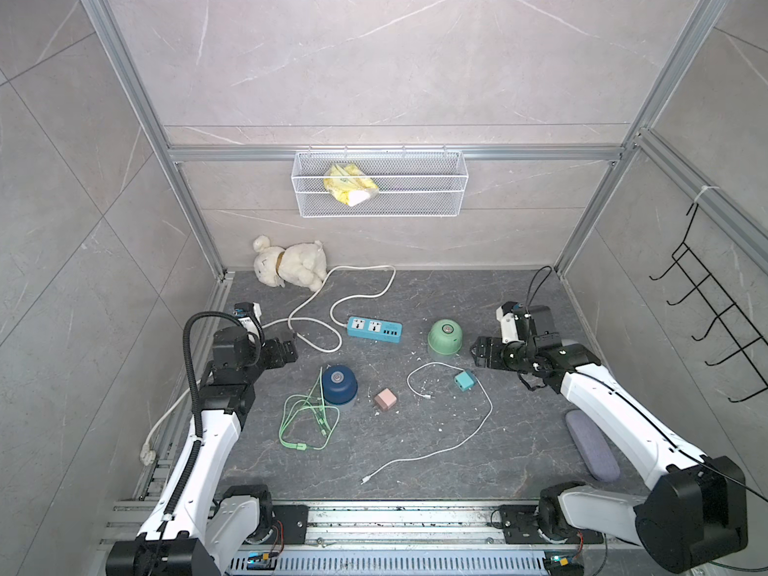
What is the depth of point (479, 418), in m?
0.90
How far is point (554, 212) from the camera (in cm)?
110.7
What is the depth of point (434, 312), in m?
1.11
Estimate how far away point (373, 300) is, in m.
1.15
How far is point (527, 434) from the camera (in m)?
0.88
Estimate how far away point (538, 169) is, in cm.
99.2
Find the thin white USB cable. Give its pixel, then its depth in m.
(484, 390), 0.945 m
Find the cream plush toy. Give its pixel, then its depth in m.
(307, 261), 1.112 m
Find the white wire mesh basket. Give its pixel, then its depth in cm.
(430, 179), 92.9 cm
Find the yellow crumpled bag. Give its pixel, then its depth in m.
(349, 183), 0.865 m
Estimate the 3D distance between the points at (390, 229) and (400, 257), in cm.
12.2
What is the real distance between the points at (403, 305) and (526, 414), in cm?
46.0
